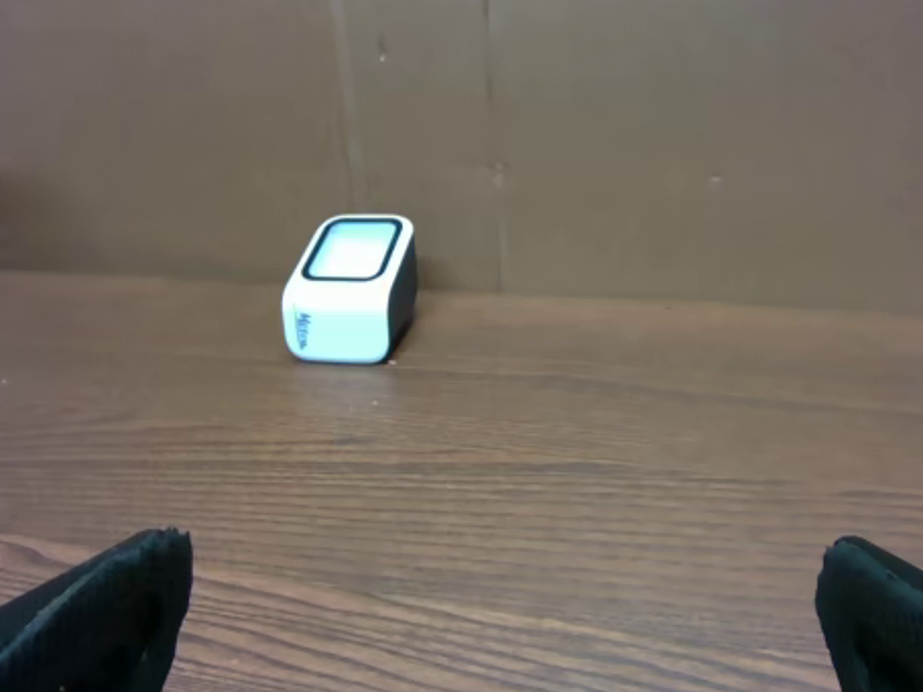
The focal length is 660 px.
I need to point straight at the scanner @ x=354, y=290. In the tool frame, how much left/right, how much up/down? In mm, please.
left 120, down 116
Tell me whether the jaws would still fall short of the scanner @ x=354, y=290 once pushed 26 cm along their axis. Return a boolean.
true
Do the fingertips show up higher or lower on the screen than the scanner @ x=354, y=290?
lower
